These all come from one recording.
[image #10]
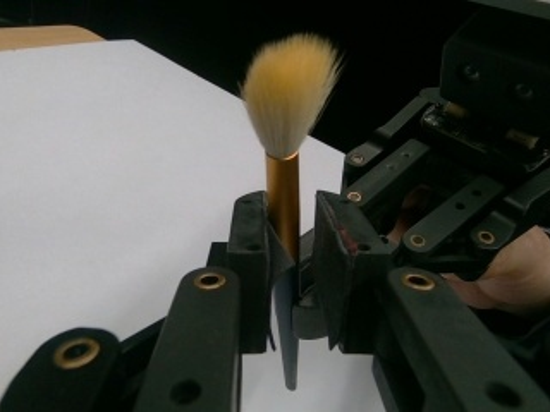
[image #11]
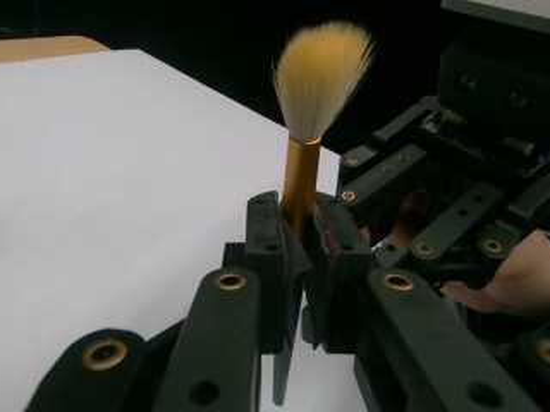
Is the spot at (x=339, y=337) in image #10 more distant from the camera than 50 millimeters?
yes

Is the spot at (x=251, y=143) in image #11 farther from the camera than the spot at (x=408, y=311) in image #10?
yes

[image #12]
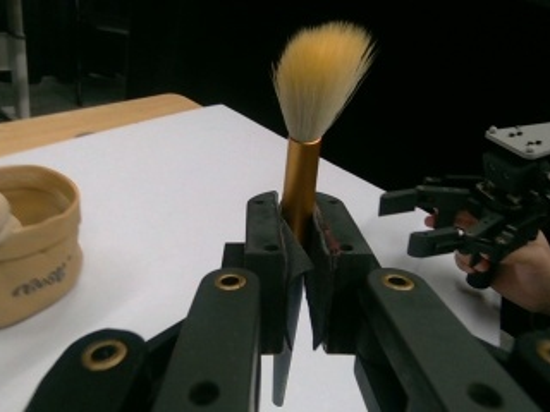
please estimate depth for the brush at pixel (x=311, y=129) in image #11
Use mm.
about 90 millimeters

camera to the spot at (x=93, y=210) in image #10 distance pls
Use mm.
about 265 millimeters

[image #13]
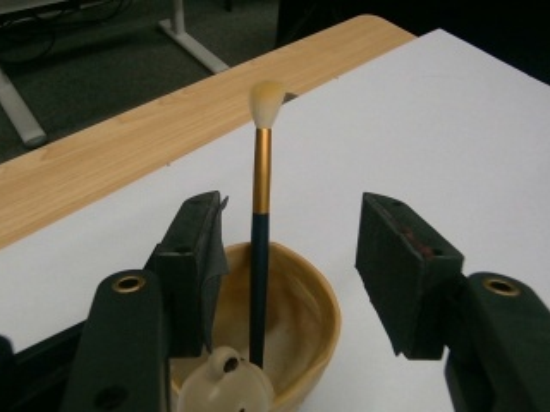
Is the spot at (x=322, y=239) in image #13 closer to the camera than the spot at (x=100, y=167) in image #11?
yes

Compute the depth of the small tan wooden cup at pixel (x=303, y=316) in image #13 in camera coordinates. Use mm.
about 178 millimeters

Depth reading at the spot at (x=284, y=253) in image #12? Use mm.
about 81 millimeters

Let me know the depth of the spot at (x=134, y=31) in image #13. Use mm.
about 1638 millimeters

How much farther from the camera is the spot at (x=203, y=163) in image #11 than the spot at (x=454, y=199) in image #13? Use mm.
72 millimeters

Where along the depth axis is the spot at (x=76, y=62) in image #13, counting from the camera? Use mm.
about 1446 millimeters

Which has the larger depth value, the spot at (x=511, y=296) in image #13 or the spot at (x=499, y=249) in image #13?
the spot at (x=499, y=249) in image #13

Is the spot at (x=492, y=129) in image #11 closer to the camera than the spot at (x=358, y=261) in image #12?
no

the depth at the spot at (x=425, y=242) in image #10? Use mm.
about 126 millimeters

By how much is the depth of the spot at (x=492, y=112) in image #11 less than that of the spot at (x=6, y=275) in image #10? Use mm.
46 millimeters

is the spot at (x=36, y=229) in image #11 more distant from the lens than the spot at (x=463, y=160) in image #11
yes

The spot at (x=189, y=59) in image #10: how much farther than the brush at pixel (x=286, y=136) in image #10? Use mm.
about 831 millimeters

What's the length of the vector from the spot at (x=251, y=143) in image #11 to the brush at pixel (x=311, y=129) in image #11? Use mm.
about 374 millimeters

